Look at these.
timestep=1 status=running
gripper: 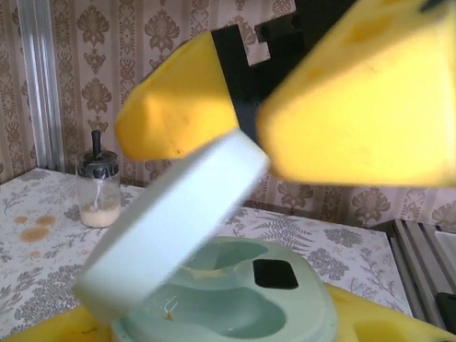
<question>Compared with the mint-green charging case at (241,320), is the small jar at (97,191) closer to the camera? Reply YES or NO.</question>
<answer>NO</answer>
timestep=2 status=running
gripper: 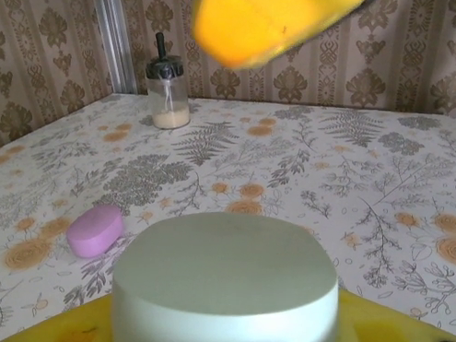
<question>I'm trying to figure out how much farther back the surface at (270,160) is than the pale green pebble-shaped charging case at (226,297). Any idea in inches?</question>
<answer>~17.2 inches</answer>
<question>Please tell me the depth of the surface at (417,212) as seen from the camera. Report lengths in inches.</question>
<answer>~14.4 inches</answer>
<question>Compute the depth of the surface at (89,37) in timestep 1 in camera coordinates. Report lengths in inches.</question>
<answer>~27.1 inches</answer>
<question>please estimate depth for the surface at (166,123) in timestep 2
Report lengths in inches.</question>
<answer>~23.7 inches</answer>
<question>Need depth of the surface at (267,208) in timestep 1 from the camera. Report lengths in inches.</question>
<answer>~28.6 inches</answer>
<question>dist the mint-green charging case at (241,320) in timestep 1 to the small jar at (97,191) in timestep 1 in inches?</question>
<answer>~20.5 inches</answer>
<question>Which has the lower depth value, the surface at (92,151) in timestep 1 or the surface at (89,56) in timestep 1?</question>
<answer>The surface at (92,151) in timestep 1</answer>
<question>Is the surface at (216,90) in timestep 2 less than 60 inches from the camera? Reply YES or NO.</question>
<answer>YES</answer>
